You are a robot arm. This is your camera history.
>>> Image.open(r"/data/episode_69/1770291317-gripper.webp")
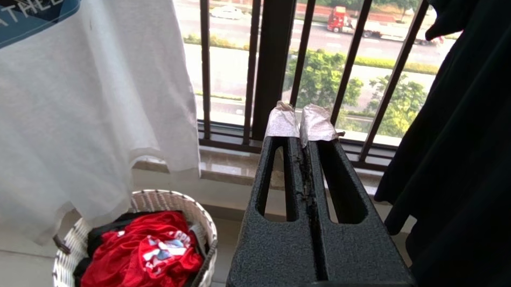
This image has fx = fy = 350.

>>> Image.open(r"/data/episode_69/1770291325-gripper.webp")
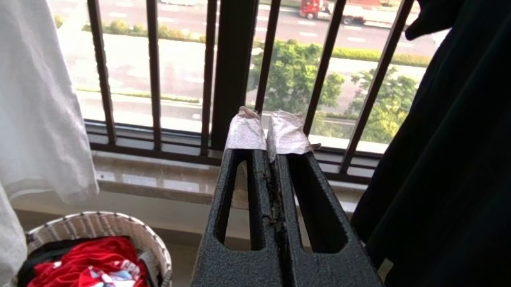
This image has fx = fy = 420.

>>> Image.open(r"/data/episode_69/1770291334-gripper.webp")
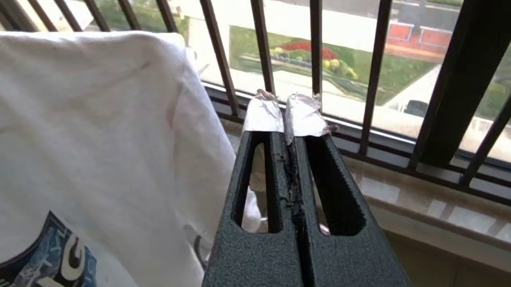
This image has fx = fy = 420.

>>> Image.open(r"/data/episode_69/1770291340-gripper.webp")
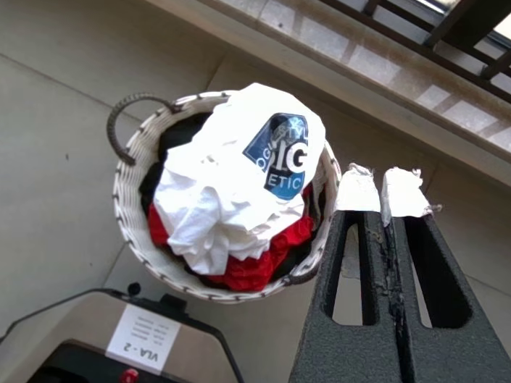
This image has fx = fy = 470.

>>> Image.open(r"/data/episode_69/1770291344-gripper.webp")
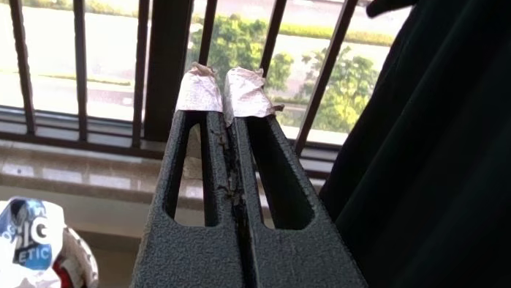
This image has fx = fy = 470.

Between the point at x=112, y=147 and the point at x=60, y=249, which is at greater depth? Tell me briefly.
The point at x=112, y=147, by depth.

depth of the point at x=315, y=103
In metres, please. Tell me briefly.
Maybe 1.045 m.

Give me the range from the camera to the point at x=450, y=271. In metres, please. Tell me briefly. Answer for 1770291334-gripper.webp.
Roughly 1.318 m from the viewpoint.

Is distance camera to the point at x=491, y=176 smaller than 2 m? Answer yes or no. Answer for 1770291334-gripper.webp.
yes

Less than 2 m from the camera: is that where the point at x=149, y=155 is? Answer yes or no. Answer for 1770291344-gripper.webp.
yes

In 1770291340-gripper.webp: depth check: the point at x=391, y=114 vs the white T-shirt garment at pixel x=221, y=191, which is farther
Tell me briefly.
The farther one is the point at x=391, y=114.

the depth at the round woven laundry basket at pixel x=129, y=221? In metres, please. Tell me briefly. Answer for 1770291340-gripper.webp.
About 0.865 m.

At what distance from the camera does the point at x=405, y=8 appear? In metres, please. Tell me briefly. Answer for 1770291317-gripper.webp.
The point at x=405, y=8 sits about 0.750 m away.

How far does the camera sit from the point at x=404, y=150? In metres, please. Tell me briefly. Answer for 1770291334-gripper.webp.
1.114 m.

